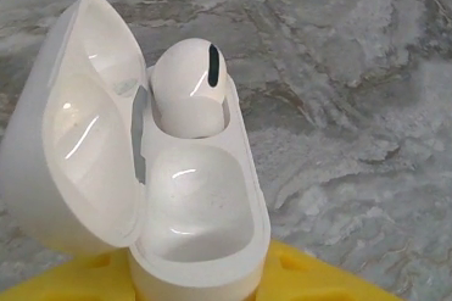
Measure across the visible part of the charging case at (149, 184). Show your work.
True size ≈ 4.1 cm
Endpoints: (18, 101), (265, 258)
Size in the image = √((265 - 18)² + (258 - 101)²) = 293 px
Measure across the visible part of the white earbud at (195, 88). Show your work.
True size ≈ 1.4 cm
Endpoints: (151, 88), (226, 88)
Size in the image = 226 - 151 = 75 px
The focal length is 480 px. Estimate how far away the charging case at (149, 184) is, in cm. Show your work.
Depth = focal length · true size / size in the image = 480 · 4.1 / 293 = 6.7 cm
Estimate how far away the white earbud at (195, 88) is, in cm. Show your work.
Depth = focal length · true size / size in the image = 480 · 1.4 / 75 = 9.0 cm
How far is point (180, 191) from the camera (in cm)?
7.9
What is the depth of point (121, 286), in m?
0.070
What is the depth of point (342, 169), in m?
0.326
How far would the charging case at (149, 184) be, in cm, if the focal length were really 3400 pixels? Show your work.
Depth = focal length · true size / size in the image = 3400 · 4.1 / 293 = 47.6 cm
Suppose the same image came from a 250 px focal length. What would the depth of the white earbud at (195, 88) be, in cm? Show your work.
Depth = focal length · true size / size in the image = 250 · 1.4 / 75 = 4.7 cm
